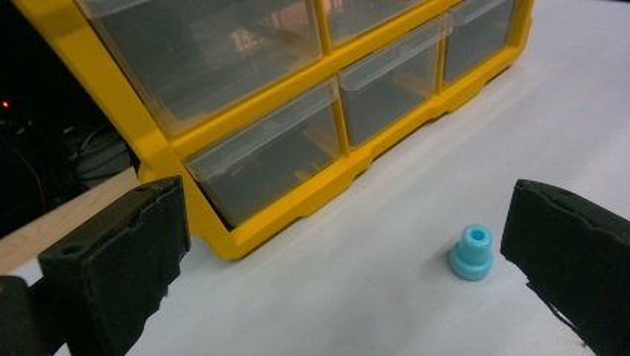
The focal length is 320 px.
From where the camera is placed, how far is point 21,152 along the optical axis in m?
1.10

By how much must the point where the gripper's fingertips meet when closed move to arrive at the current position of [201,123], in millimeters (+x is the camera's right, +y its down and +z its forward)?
(-77, -40, 77)

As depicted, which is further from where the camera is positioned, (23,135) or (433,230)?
(23,135)

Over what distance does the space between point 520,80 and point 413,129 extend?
0.460 feet

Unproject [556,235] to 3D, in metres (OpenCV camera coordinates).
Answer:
(0.056, 0.013, 0.074)

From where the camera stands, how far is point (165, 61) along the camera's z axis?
0.16 metres

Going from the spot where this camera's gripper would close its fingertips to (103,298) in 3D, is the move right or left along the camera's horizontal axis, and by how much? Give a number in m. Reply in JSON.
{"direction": "left", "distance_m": 0.048}

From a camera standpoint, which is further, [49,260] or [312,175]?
[312,175]

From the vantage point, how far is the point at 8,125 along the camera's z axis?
4.035 feet

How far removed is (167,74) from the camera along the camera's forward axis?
166mm

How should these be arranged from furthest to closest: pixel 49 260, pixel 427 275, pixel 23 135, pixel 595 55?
pixel 23 135, pixel 595 55, pixel 427 275, pixel 49 260

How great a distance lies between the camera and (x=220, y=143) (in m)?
0.20

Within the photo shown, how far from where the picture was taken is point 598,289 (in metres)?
0.07

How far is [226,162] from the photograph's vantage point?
0.20 m

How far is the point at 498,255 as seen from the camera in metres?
0.23

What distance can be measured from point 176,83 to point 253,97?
4.7 centimetres

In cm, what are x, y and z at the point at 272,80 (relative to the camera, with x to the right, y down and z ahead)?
(-2.7, -6.2, 20.5)

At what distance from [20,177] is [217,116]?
1313 millimetres

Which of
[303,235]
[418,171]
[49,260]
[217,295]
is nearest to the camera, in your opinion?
[49,260]

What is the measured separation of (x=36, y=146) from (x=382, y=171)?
1.53 meters

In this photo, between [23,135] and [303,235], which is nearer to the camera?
[303,235]

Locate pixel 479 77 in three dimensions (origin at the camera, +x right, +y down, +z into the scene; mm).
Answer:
(171, -105, 335)

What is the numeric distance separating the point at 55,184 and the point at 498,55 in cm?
148.7

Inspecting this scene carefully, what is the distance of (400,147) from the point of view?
319 mm

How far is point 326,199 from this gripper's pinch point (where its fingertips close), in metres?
0.17

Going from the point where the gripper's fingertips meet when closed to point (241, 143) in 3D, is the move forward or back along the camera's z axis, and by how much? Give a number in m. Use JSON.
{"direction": "forward", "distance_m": 0.094}

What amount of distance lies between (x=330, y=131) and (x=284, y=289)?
0.421 ft
